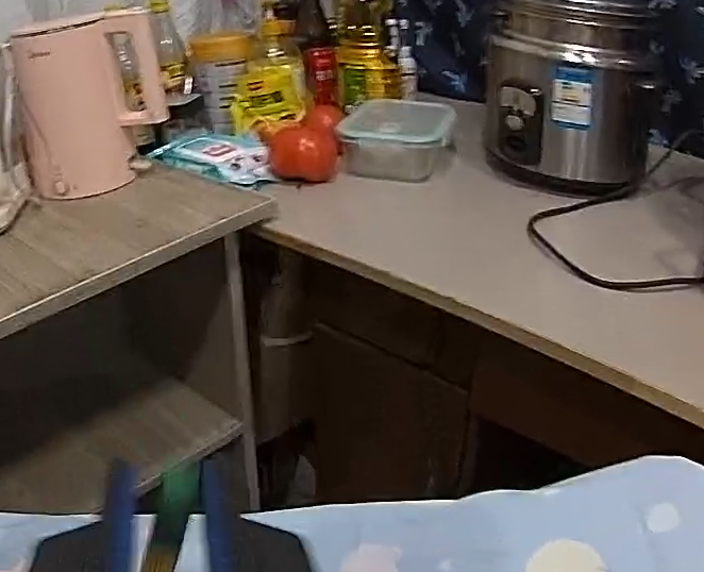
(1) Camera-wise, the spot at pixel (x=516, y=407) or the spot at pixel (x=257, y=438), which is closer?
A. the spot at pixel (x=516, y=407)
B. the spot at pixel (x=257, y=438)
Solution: A
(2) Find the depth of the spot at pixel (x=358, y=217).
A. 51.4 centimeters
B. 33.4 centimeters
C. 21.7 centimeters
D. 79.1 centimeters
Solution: D
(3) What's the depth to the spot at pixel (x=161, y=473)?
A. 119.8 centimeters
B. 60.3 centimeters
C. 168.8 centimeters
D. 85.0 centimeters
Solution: D
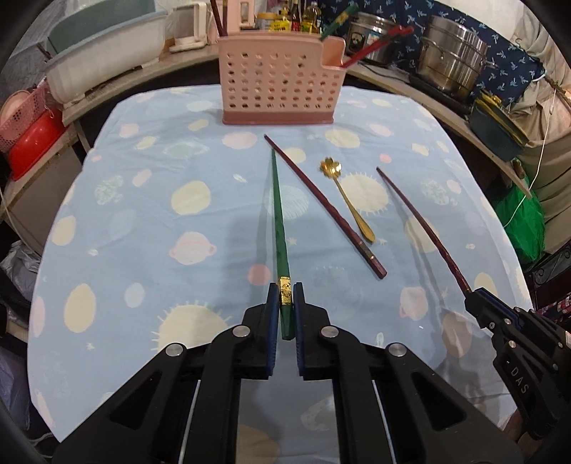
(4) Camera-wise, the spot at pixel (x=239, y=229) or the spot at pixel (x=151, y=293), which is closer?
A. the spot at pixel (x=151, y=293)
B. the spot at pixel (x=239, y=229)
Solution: A
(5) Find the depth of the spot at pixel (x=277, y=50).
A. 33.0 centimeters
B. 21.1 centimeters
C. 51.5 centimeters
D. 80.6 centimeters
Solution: B
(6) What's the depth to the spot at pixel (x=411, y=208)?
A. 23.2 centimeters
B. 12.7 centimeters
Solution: A
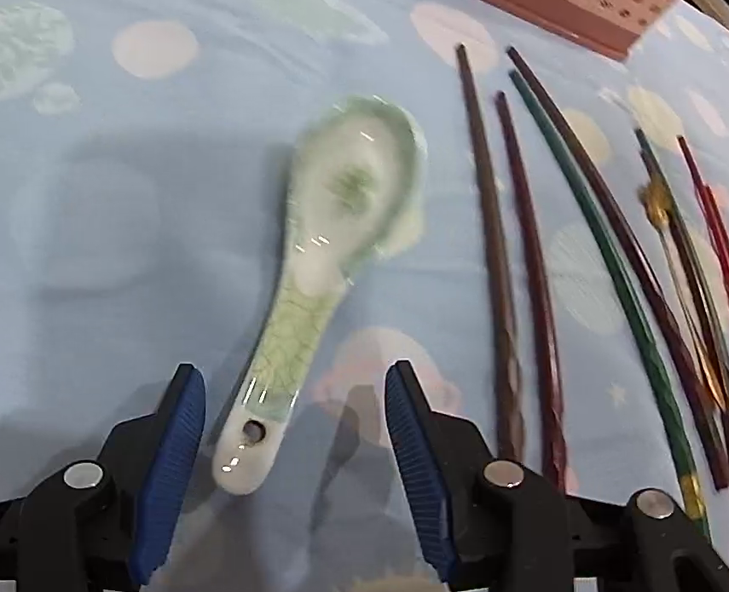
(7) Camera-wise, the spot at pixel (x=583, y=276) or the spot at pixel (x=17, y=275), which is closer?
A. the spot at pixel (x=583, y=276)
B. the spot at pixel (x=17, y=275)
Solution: B
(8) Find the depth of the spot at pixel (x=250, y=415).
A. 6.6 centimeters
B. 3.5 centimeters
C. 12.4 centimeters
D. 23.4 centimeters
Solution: C
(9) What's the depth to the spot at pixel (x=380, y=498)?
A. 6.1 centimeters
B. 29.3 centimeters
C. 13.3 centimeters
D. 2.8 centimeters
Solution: C
